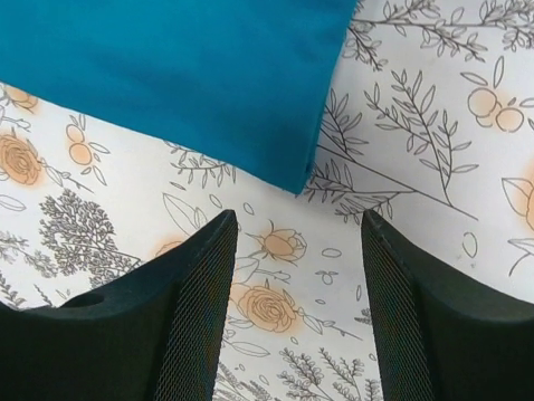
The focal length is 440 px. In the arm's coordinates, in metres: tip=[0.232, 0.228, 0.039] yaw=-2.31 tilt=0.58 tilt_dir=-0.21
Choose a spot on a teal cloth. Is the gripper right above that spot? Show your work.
Teal cloth: pixel (175, 16)
Spot straight below the gripper: (320, 187)
Gap right in the picture: about -0.054 m
Gap up in the picture: about 0.063 m
Picture right, in the arm's axes = (cos(yaw), sin(yaw)) = (cos(-2.31), sin(-2.31)) = (-0.674, -0.739)
Picture up, in the arm's axes = (-sin(yaw), cos(yaw)) = (0.739, -0.674)
Move = gap right * picture right + gap up * picture up = -0.054 * (-0.674, -0.739) + 0.063 * (0.739, -0.674) = (0.083, -0.003) m
Target = tip + move = (0.232, 0.228) + (0.083, -0.003) = (0.315, 0.225) m
Length of the move = sqrt(0.083^2 + (-0.003)^2) = 0.083 m
Lined up (within 0.02 m)? 0.083 >= 0.02, so no
